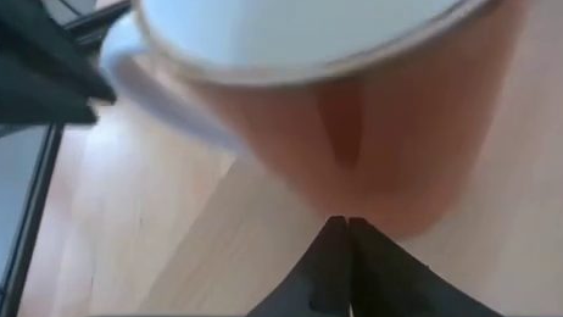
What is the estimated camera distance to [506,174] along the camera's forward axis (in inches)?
6.39

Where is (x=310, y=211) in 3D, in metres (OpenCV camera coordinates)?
(0.014, 0.026, 0.190)

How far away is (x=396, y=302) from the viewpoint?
0.063 m

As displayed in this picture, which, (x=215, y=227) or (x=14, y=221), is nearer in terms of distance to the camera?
(x=215, y=227)

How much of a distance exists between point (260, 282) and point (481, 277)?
0.094 meters

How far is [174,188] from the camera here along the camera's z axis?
423 millimetres

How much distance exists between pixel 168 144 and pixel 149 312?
0.290m

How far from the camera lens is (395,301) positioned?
6.3 centimetres

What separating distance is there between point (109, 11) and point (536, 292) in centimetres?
65.6

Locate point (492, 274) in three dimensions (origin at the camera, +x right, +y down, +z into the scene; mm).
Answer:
(81, 45, 144)

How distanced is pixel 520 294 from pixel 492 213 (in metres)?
0.033

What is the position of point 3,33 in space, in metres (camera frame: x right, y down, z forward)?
(-0.100, -0.045, 0.151)

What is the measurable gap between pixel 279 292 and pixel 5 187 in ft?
1.924

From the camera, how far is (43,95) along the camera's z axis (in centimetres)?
15.6

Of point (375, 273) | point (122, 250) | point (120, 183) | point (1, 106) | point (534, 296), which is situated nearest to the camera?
point (375, 273)

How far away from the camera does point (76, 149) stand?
521 mm

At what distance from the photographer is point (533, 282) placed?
0.451 feet

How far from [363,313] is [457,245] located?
0.097 meters

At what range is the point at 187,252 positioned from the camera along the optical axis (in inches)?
8.01

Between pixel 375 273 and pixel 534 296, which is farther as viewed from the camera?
pixel 534 296

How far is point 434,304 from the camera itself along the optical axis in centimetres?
6.2

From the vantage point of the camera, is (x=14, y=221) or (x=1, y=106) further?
(x=14, y=221)

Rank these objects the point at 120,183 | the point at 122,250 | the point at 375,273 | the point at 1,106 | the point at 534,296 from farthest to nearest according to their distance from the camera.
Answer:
the point at 120,183
the point at 122,250
the point at 1,106
the point at 534,296
the point at 375,273
